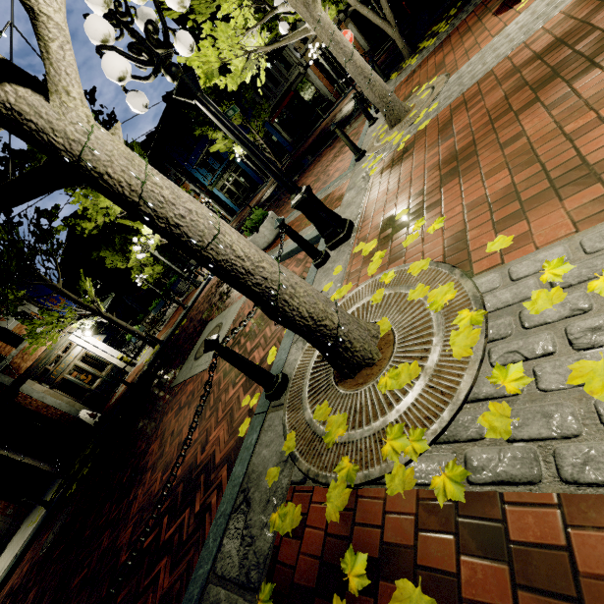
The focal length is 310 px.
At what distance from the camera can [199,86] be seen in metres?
3.53

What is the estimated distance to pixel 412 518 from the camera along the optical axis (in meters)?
1.46

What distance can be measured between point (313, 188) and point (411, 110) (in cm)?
398

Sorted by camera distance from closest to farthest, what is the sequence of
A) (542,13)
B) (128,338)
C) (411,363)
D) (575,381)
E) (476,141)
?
1. (575,381)
2. (411,363)
3. (476,141)
4. (542,13)
5. (128,338)

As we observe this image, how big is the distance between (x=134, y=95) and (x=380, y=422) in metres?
4.36

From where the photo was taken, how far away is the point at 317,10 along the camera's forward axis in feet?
16.8

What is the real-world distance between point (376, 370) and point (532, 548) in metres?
1.21

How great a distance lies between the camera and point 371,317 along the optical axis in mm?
2657

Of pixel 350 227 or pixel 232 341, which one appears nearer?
pixel 350 227

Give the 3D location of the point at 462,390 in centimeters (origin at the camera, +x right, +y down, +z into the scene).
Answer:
(83, 46, 163)

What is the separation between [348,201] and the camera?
17.4 ft

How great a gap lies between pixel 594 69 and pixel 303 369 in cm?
346

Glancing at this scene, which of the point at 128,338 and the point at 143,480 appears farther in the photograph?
the point at 128,338

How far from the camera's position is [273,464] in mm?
2468

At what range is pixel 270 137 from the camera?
29.6m

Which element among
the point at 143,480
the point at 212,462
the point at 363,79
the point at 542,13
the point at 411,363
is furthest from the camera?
the point at 363,79

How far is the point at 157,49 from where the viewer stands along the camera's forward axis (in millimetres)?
3313

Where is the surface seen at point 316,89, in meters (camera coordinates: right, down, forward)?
(1.22, -17.43, 25.87)

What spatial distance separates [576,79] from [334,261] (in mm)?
2745

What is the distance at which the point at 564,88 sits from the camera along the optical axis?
265 centimetres

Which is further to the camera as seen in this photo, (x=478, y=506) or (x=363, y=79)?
(x=363, y=79)

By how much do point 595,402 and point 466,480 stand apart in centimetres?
59

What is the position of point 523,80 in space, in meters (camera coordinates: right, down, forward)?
(2.35, -2.34, 3.31)
